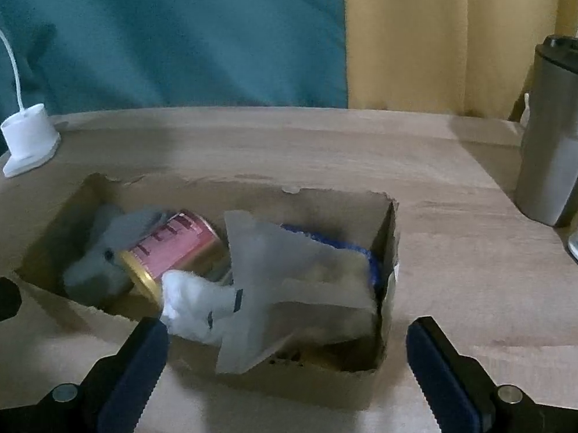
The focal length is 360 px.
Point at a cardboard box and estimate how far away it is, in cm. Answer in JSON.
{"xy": [361, 218], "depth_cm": 24.0}
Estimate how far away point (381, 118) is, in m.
0.456
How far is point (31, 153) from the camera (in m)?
0.465
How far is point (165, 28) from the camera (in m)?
0.438
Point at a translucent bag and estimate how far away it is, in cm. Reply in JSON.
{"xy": [303, 292], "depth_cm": 14.4}
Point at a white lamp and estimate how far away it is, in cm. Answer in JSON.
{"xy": [31, 139], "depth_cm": 45.8}
